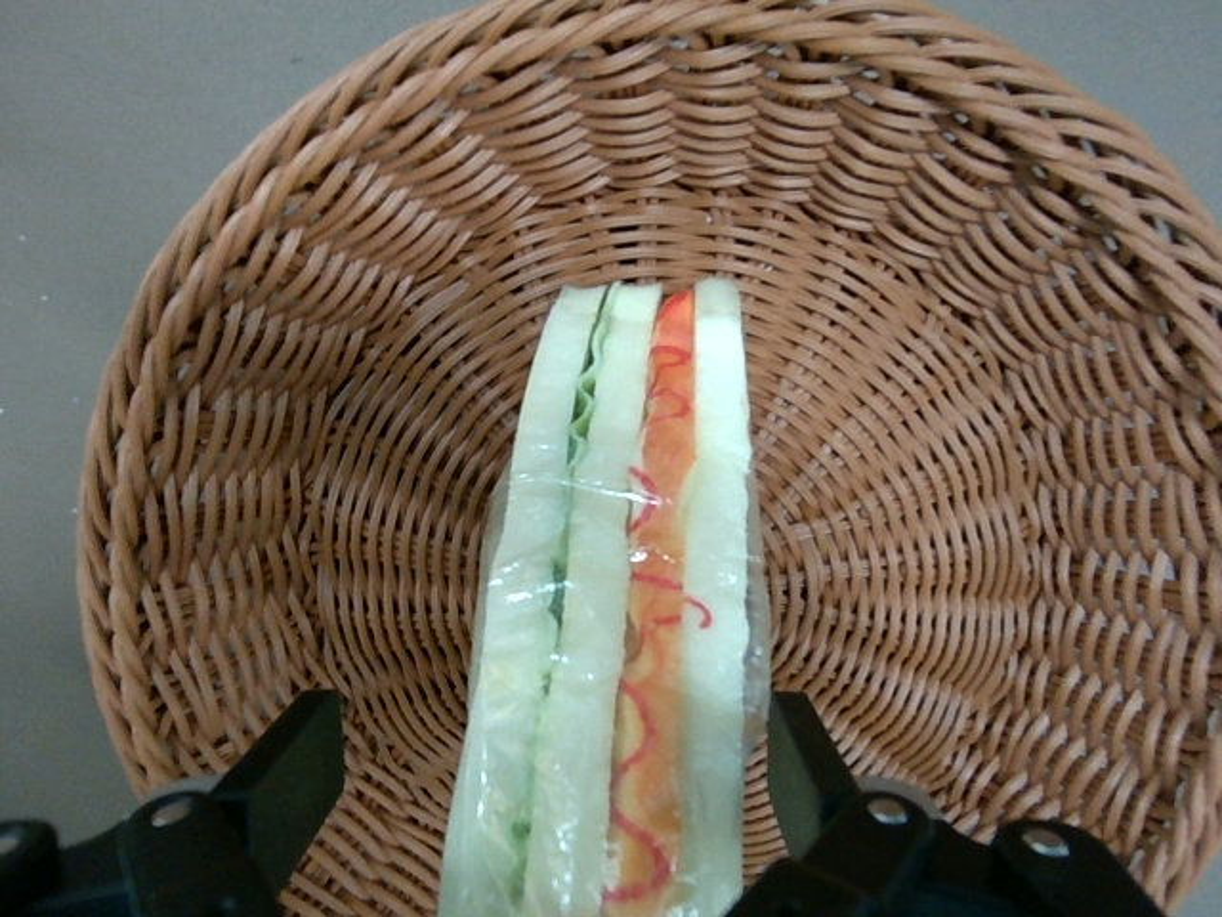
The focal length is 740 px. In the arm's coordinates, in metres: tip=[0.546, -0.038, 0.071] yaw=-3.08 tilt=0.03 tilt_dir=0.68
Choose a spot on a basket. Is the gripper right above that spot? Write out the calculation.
Basket: pixel (978, 272)
Spot straight below the gripper: (561, 705)
Offset right in the picture: about 0.104 m
Offset up in the picture: about 0.096 m
Picture right, in the arm's axes = (cos(yaw), sin(yaw)) = (cos(-3.08), sin(-3.08)) = (-0.998, -0.062)
Picture up, in the arm's axes = (-sin(yaw), cos(yaw)) = (0.062, -0.998)
Move = offset right * picture right + offset up * picture up = 0.104 * (-0.998, -0.062) + 0.096 * (0.062, -0.998) = (-0.098, -0.102) m
New position = tip + move = (0.546, -0.038) + (-0.098, -0.102) = (0.448, -0.140) m
Distance to move = sqrt((-0.098)^2 + (-0.102)^2) = 0.141 m
Lined up (within 0.02 m)? 0.141 >= 0.02, so no
